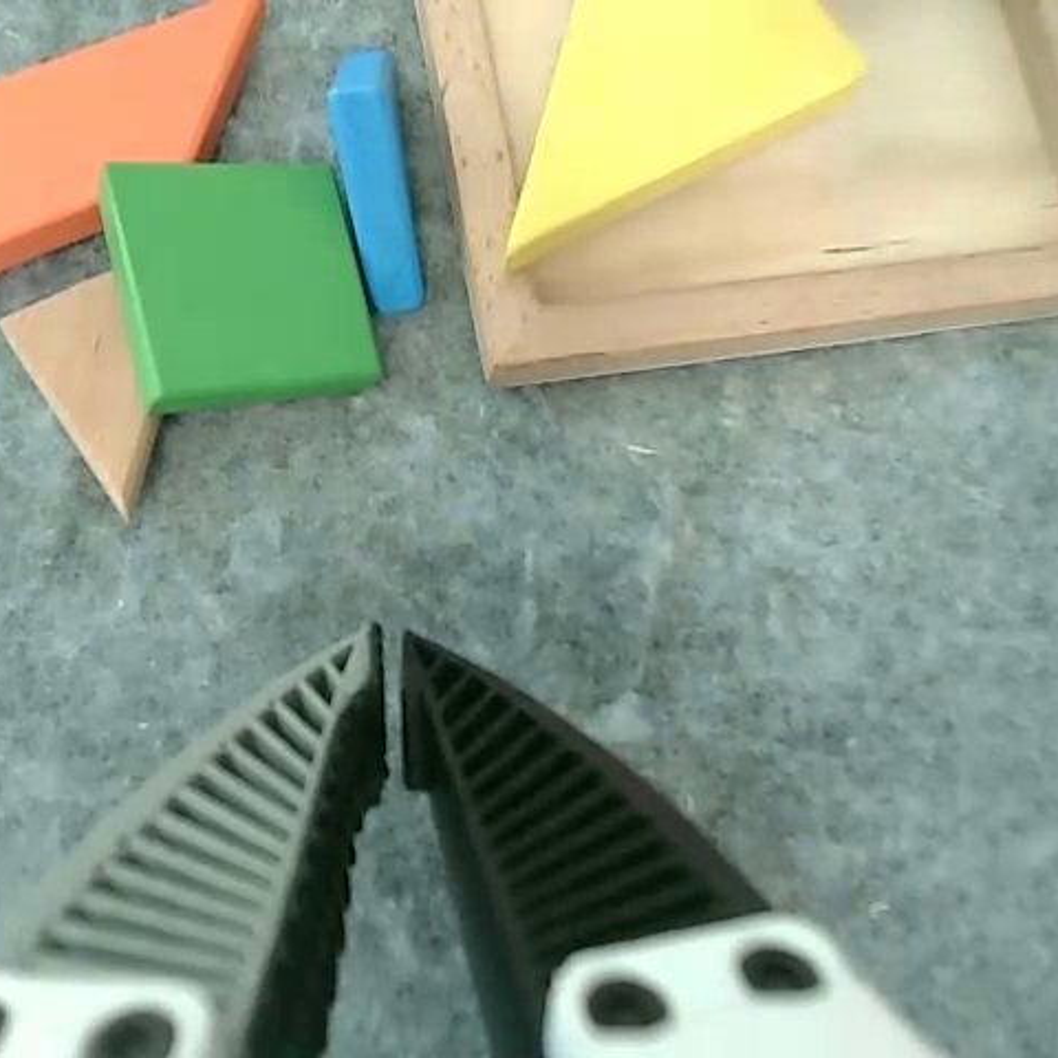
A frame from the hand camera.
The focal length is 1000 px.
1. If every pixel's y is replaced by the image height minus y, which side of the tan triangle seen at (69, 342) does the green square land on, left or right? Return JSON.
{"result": "right"}
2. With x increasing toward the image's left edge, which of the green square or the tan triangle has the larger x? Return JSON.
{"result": "the tan triangle"}
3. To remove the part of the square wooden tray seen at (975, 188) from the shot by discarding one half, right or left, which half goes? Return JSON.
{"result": "right"}
